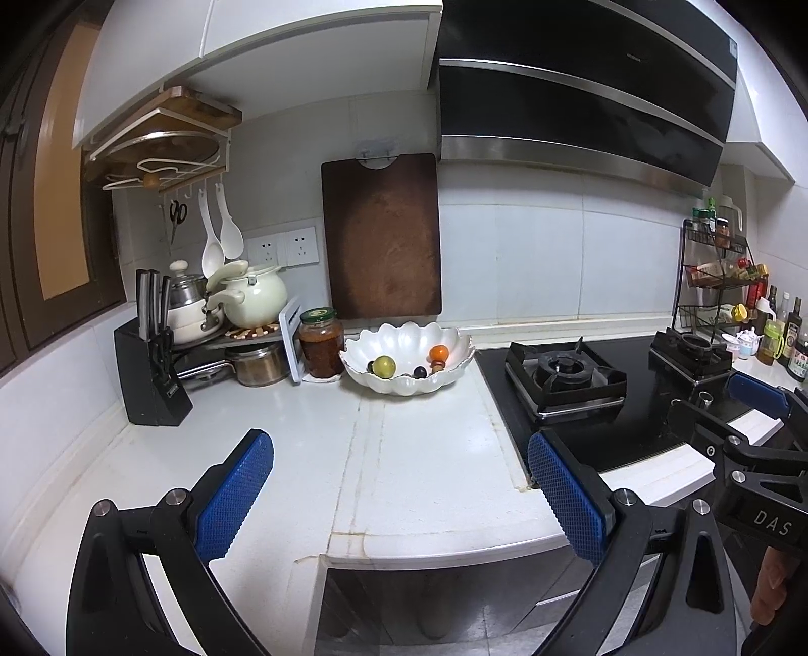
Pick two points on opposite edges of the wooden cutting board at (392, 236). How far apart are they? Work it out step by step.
Physical span ~ 26.4 cm
Edges: (325, 240), (438, 234)
Span in the image = sqrt((438 - 325)**2 + (240 - 234)**2) = 113 px
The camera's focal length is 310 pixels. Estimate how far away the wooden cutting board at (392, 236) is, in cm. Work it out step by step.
Depth = focal length * physical span / span in the image = 310 * 26.4 / 113 = 72.4 cm
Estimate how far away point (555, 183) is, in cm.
64.4
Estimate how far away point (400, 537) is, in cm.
31.2
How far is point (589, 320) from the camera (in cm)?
77.8
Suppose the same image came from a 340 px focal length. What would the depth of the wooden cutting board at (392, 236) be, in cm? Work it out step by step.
Depth = focal length * physical span / span in the image = 340 * 26.4 / 113 = 79.4 cm
